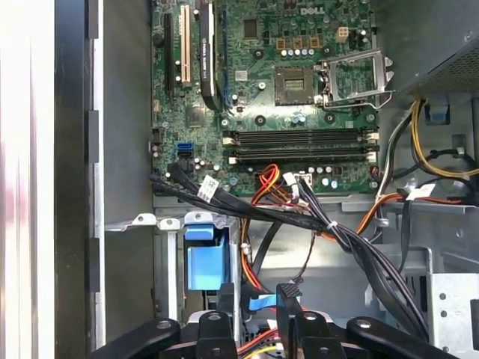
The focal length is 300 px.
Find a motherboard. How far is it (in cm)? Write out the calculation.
Location: (238, 81)
Endpoints: (153, 97), (355, 97)
Size in pixels = 355 - 153 = 202 px
Real size ~ 21.8 cm
Distance from the camera = focal length * real size / size in pixels = 300 * 21.8 / 202 = 32.4 cm
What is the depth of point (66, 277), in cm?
16.8
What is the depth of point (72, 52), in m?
0.173
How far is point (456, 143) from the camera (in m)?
0.320
